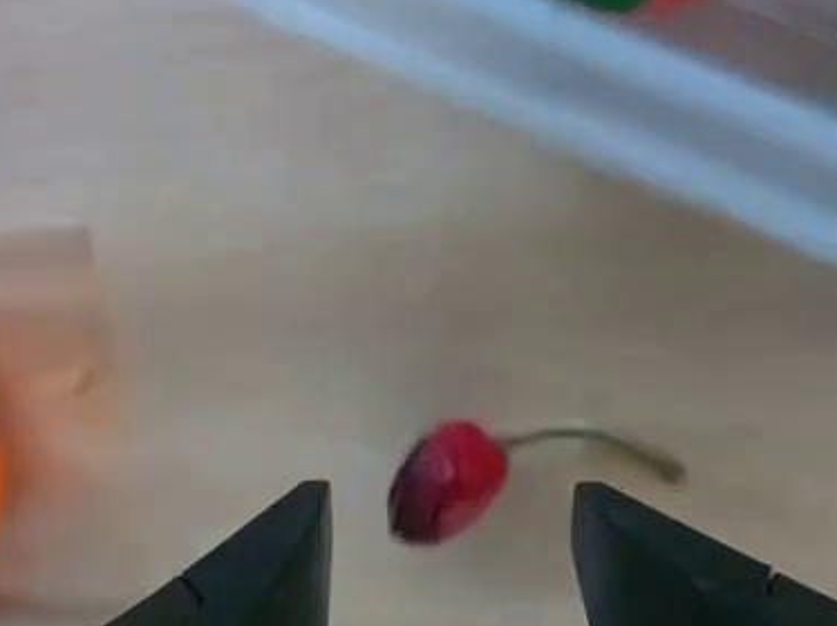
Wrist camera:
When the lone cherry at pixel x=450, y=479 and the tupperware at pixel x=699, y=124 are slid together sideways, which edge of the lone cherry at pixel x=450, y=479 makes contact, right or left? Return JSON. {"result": "right"}
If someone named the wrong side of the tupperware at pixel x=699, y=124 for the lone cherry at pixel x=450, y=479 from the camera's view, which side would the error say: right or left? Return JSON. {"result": "right"}
